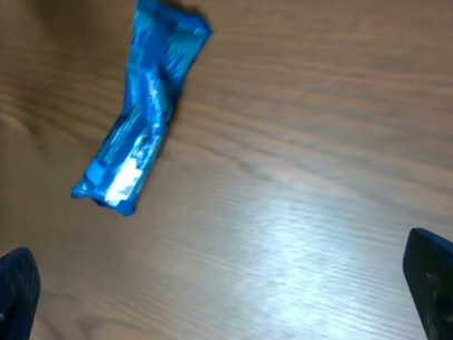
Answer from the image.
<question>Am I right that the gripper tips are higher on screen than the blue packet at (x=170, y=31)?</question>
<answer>no</answer>
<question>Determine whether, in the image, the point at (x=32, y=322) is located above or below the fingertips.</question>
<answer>below</answer>
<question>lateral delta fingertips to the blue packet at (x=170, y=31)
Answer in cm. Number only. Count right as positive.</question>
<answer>-3.1</answer>
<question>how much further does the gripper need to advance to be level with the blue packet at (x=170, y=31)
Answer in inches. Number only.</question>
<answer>8.1</answer>
